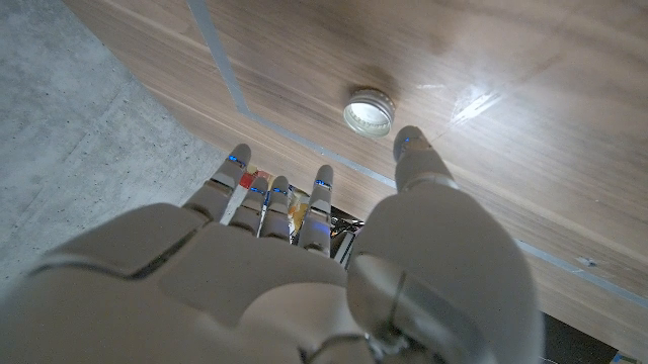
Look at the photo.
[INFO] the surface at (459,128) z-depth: 15.9 cm
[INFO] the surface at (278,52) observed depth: 17.3 cm
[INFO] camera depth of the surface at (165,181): 55.2 cm
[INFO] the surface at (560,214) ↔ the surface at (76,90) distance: 57.7 cm
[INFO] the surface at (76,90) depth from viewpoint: 31.4 cm
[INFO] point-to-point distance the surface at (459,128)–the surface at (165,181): 61.9 cm
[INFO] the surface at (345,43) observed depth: 14.1 cm
